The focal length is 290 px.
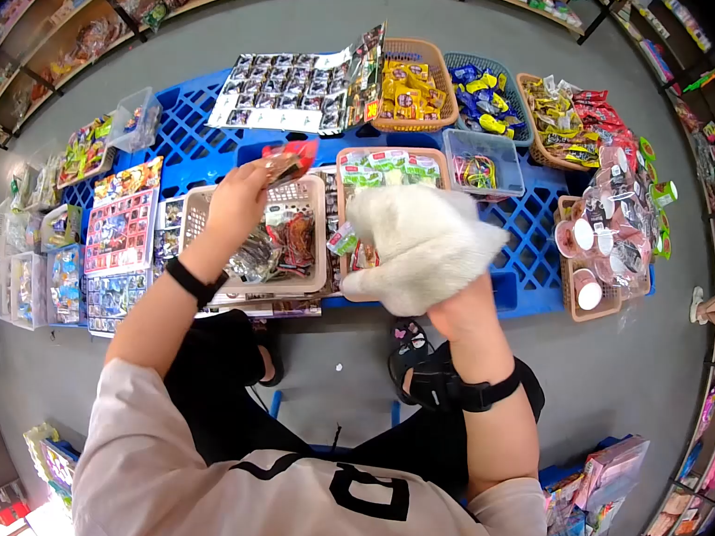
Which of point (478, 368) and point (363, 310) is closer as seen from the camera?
point (478, 368)

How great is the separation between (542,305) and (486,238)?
2.189 ft

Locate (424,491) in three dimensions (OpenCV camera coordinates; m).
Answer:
(0.072, 0.227, 0.222)

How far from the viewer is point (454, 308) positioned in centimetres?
21.9

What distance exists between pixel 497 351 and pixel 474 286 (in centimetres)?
7.2

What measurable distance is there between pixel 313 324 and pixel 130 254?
587 millimetres

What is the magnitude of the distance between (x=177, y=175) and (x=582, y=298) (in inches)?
45.46

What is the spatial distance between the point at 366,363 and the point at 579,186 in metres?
0.892

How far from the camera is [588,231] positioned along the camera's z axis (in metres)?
0.539

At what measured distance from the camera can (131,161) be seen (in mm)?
680

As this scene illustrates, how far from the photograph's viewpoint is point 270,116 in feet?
2.280

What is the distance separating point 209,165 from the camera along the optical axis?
69.1 cm

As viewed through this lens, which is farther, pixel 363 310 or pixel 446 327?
pixel 363 310

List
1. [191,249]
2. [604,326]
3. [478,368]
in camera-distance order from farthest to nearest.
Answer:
1. [604,326]
2. [191,249]
3. [478,368]

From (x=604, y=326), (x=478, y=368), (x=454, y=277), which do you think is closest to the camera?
(x=454, y=277)

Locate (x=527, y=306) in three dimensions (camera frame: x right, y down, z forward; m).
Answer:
(0.470, 0.100, 0.684)

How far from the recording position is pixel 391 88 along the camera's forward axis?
678mm

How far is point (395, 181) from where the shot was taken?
23.67 inches

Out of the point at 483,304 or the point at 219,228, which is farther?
the point at 219,228

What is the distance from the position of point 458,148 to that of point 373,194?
21.07 inches

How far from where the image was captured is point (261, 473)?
197mm

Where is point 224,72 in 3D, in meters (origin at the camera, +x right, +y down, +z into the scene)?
(-0.421, -0.646, 0.699)

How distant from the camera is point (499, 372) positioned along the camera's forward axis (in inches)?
9.18
